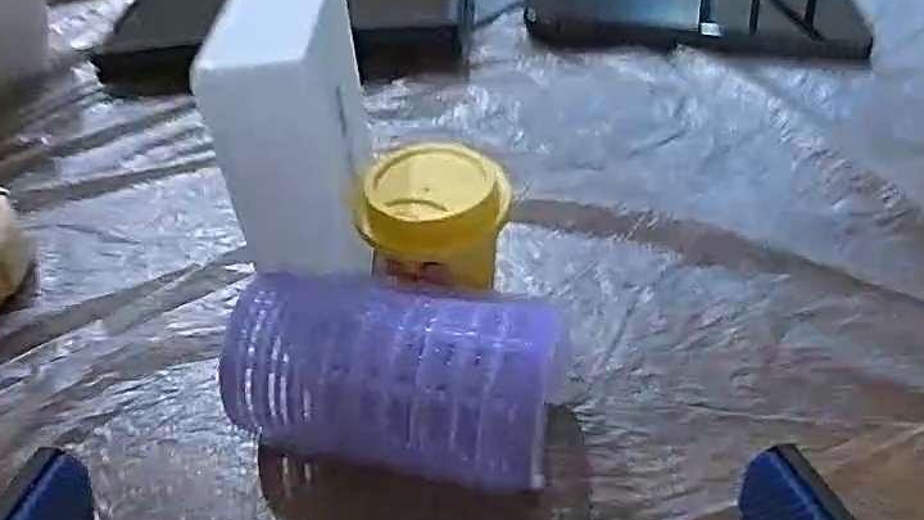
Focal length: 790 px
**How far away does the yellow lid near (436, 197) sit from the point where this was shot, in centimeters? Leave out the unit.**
17.5

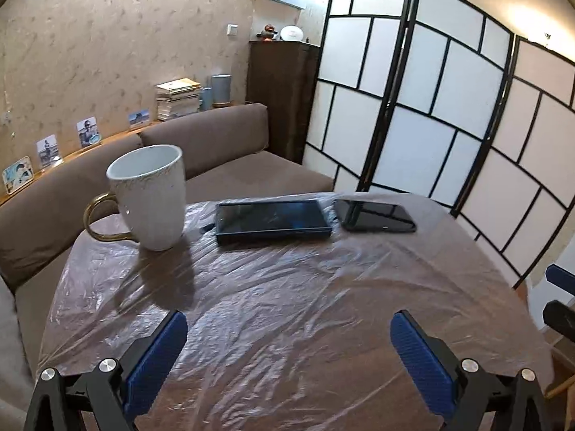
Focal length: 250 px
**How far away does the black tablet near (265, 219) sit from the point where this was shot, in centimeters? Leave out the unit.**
32.6

